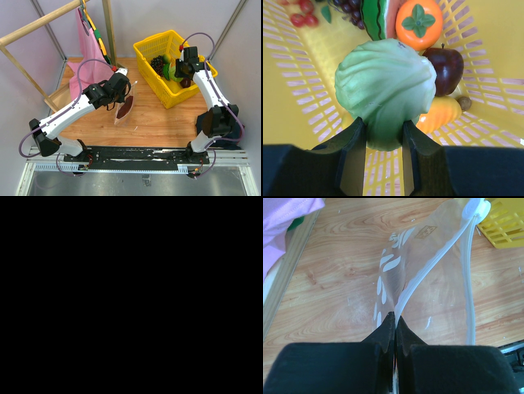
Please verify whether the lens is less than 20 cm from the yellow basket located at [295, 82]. no
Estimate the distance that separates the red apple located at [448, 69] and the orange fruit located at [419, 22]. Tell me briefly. Just about 9.0 cm.
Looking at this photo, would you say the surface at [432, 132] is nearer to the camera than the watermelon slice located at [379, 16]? no
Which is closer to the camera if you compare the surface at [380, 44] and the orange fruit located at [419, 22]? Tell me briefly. Should be the surface at [380, 44].
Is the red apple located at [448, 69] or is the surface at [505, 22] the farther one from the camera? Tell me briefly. The red apple located at [448, 69], by depth.
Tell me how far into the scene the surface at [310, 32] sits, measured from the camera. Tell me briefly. I'd say 31.3 cm.
